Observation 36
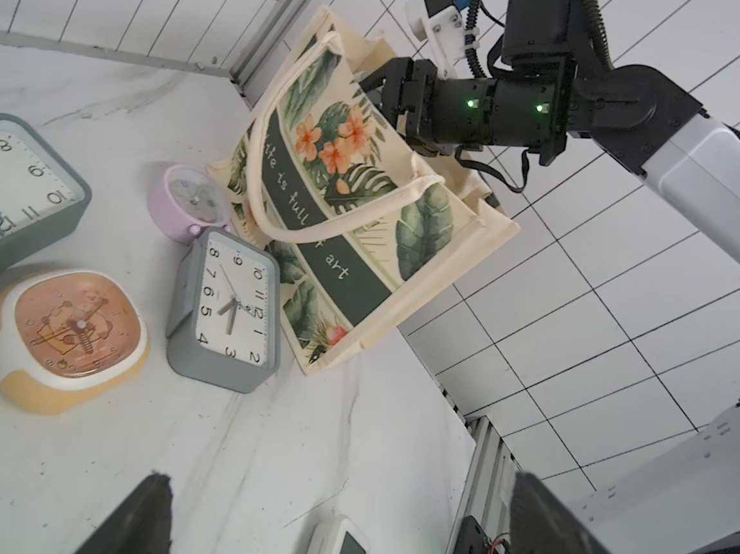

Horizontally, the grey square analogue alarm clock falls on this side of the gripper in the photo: left
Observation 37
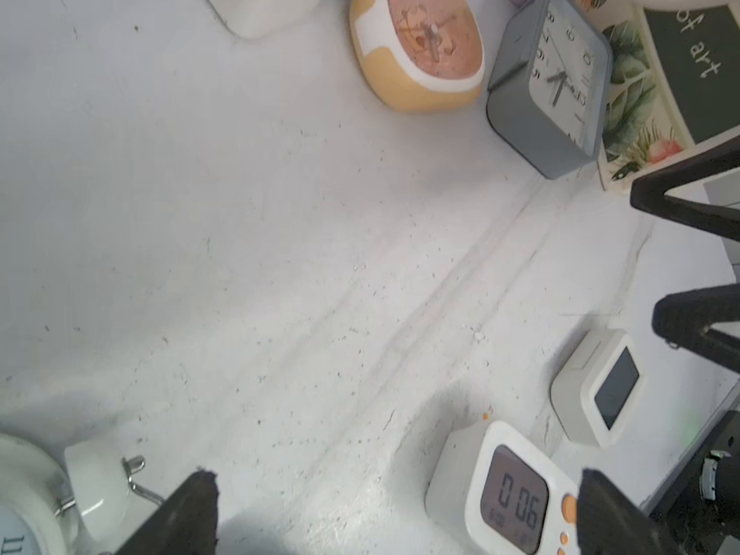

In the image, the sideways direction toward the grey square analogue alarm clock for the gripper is right.
